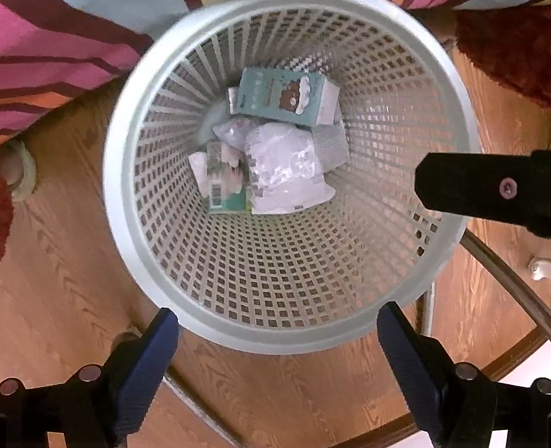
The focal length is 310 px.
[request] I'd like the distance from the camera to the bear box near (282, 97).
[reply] 25.6 cm
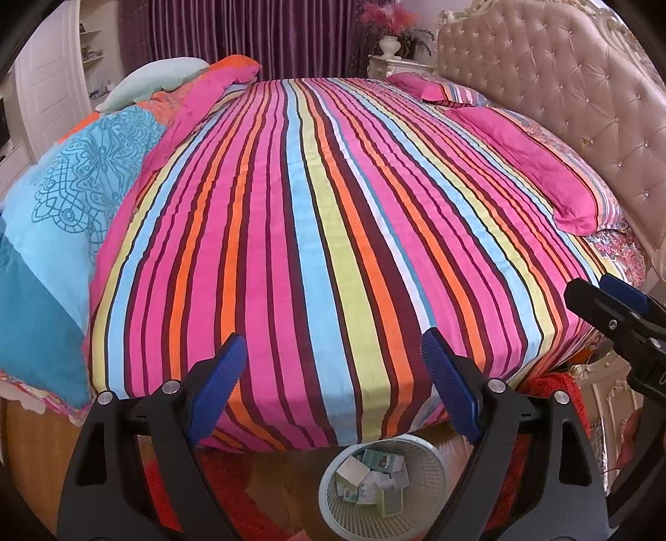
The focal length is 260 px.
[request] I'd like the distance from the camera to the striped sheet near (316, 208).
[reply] 37.5 cm
